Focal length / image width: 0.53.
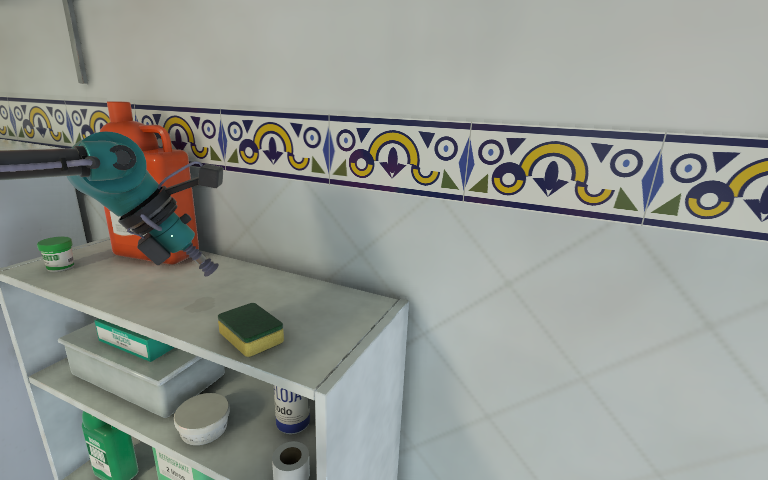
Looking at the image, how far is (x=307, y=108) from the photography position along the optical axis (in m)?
0.766

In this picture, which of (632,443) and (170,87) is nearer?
(632,443)

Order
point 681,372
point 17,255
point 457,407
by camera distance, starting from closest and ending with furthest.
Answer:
1. point 681,372
2. point 457,407
3. point 17,255

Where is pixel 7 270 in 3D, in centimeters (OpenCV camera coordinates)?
(-76.2, 6.2, 83.9)

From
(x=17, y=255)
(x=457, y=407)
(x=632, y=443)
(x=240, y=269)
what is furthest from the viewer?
(x=17, y=255)

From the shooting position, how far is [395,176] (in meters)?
0.729

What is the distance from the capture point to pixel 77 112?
1041 millimetres

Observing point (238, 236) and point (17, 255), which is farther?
point (17, 255)

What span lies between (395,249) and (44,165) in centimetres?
52.0

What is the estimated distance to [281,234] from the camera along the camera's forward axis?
0.878 metres

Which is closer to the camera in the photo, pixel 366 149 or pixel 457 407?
pixel 366 149

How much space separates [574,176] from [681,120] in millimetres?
142

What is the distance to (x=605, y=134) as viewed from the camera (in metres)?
0.578

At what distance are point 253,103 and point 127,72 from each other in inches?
14.12

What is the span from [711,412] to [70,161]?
2.946 feet

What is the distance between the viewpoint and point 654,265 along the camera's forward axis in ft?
1.969

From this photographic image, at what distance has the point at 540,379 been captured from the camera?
0.727m

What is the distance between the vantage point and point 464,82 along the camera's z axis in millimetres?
638

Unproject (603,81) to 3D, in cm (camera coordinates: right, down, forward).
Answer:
(29.8, -21.5, 56.3)

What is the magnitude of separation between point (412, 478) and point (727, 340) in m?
0.669

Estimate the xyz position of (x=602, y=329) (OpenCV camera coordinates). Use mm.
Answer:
(347, 142, 657)

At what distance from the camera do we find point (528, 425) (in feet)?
2.507

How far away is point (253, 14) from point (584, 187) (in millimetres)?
646
